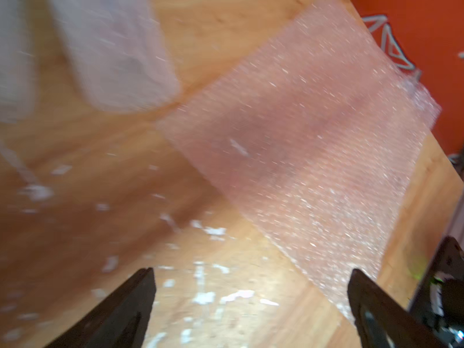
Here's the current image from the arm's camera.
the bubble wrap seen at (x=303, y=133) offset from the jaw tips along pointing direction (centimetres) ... 19.6
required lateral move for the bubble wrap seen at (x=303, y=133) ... right
